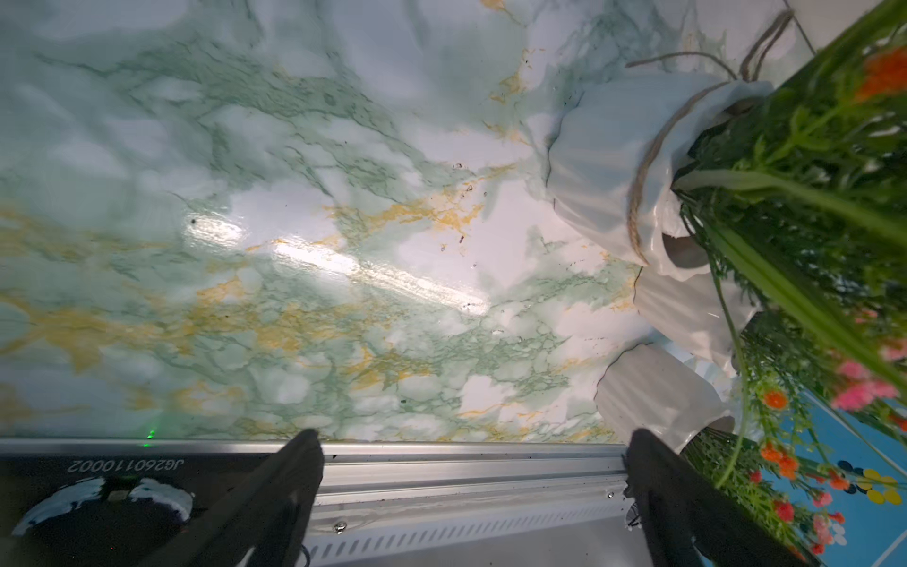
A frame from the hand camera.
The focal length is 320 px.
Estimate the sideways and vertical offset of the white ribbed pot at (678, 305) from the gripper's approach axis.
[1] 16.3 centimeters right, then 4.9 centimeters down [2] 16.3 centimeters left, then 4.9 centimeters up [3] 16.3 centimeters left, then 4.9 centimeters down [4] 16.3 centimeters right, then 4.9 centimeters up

1

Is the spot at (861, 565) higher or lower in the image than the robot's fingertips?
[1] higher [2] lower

2

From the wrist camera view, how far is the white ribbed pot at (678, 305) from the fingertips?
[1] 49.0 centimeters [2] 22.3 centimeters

2

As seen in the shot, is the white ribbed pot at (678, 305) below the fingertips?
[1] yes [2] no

2

